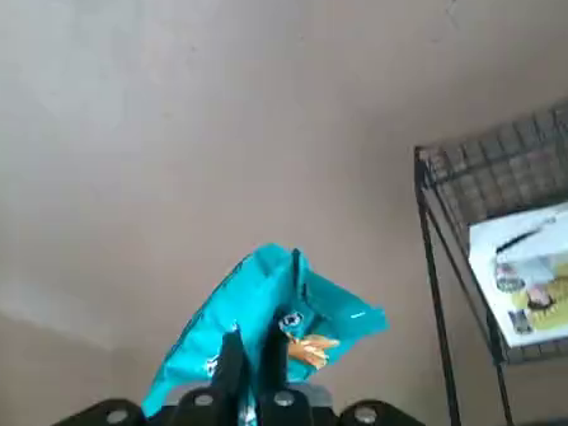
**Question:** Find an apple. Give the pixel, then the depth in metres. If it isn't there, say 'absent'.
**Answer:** absent

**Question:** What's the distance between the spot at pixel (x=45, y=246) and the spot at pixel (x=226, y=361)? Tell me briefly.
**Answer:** Looks like 0.472 m.

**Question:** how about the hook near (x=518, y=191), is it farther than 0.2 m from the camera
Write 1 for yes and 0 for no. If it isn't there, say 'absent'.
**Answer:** absent

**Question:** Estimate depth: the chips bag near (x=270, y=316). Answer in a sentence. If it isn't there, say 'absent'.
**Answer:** I'd say 0.148 m.

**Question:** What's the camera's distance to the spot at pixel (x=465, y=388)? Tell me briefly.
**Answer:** About 0.484 m.

